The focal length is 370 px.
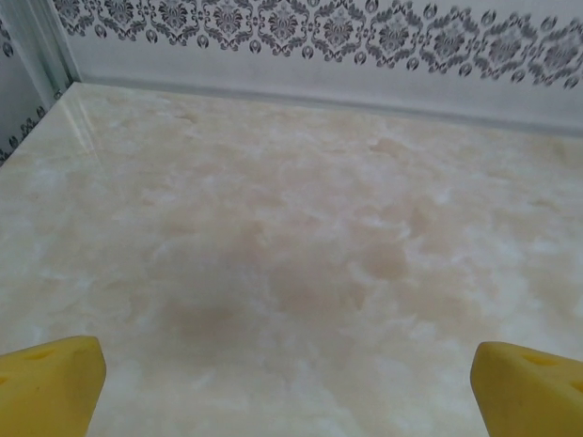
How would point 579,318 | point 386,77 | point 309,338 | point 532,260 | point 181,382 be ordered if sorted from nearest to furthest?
point 181,382
point 309,338
point 579,318
point 532,260
point 386,77

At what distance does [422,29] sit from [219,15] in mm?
218

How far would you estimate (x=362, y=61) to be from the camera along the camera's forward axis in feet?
1.390

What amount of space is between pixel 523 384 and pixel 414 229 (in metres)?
0.253

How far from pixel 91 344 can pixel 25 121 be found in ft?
1.487

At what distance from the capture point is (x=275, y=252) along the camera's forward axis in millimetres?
297

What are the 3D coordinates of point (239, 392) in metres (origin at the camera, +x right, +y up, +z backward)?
(-0.033, -0.108, -0.228)

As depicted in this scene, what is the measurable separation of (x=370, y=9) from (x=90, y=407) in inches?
16.34

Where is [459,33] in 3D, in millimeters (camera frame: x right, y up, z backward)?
(177, 196, -392)

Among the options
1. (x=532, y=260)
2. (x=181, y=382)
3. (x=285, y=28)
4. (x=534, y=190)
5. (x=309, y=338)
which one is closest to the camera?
(x=181, y=382)

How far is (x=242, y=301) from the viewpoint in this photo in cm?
26.8

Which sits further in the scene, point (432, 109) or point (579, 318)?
point (432, 109)

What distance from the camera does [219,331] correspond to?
0.252 m

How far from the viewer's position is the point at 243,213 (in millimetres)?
320

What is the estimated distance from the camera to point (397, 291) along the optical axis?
28.1cm

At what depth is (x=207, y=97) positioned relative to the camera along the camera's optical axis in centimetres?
42.6

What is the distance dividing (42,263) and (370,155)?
1.004 ft

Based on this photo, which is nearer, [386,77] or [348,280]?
[348,280]

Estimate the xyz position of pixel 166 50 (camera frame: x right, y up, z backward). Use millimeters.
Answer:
(-147, 198, -432)

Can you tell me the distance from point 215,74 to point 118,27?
0.118 metres

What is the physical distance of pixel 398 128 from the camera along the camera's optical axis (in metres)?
0.412

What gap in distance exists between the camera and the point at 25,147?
35.5 cm
